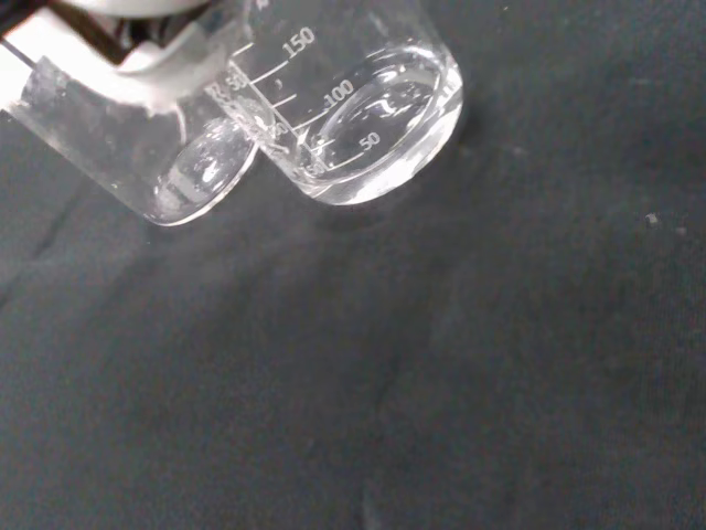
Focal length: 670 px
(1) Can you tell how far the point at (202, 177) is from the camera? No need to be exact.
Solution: 0.26 m from the camera.
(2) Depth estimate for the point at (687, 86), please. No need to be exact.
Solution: Roughly 0.16 m.
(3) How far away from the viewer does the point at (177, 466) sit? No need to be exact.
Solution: 0.19 m.
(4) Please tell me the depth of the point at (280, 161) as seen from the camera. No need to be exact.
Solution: Looks like 0.20 m.
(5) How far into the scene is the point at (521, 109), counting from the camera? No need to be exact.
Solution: Maybe 0.19 m.
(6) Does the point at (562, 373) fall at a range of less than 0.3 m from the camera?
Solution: yes
